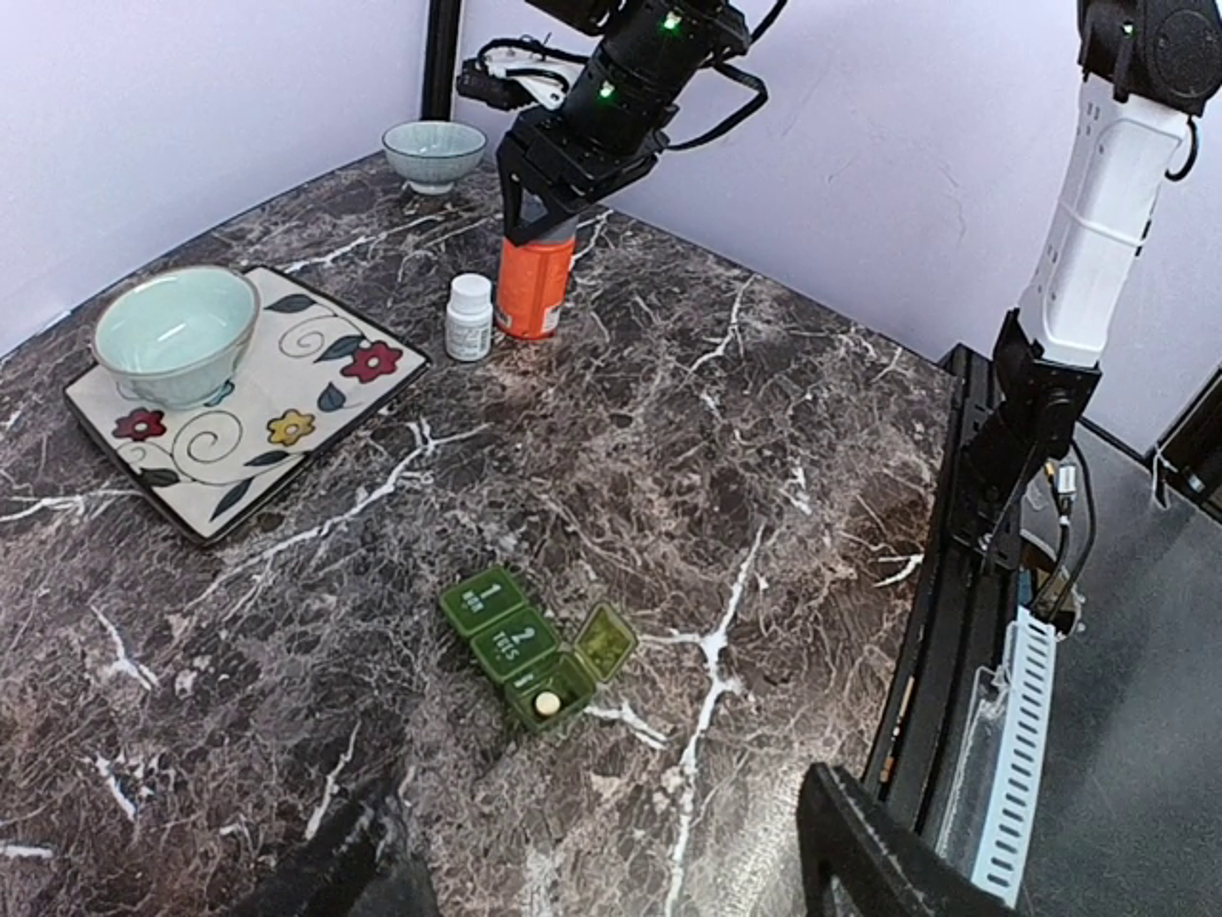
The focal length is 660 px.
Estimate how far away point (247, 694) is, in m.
0.288
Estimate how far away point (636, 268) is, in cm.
61.3
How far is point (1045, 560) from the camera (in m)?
0.441
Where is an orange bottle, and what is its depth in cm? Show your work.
Pixel: (531, 285)
Endpoints: (501, 272), (565, 281)
Size in the image = √((565 - 501)² + (281 - 272)²) = 65 px
True size ≈ 4.8 cm
Depth = focal length × true size / size in the image = 660 × 4.8 / 65 = 48.7 cm
